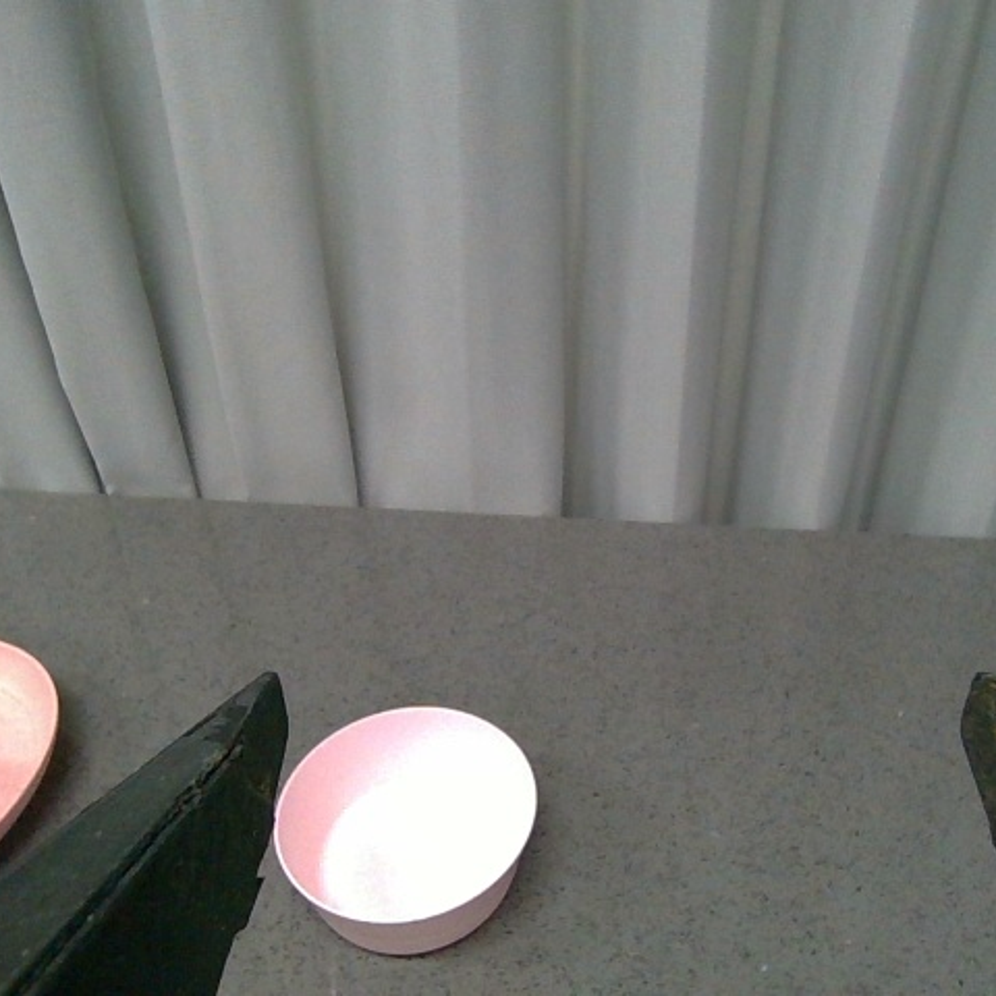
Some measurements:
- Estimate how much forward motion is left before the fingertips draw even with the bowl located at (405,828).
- Approximately 21.1 centimetres
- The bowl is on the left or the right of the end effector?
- Left
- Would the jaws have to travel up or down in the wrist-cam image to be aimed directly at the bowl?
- Down
